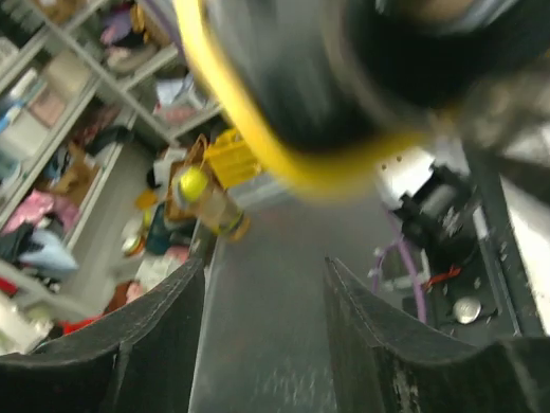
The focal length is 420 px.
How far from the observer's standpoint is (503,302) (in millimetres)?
470

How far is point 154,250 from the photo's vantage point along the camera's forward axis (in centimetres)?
222.3

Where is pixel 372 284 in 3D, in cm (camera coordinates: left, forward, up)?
(-13.9, 58.7, -11.1)

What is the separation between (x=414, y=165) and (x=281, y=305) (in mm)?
332

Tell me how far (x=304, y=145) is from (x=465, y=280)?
488 mm

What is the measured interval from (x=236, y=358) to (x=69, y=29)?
199.2 centimetres

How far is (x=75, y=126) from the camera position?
2.374m

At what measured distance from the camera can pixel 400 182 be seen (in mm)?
445

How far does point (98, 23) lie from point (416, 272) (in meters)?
2.172

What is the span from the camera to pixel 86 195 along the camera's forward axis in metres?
2.075

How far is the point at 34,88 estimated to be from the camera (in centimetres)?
202.2

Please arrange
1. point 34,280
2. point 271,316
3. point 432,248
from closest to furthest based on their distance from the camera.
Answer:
point 432,248, point 271,316, point 34,280

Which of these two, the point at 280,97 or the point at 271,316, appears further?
the point at 271,316

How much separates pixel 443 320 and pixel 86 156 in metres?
2.077

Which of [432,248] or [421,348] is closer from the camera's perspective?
[421,348]

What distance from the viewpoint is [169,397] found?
97 millimetres

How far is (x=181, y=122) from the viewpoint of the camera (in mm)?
2396

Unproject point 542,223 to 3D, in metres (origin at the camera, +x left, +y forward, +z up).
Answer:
(-0.326, 0.497, -0.021)

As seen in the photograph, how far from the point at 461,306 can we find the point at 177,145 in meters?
2.245

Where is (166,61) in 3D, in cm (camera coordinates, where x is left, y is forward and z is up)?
(55.8, 214.8, 74.3)

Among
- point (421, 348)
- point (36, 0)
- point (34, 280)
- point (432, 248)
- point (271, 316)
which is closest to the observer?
point (421, 348)

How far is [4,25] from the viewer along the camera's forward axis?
2.153m

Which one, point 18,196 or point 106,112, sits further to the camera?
point 106,112
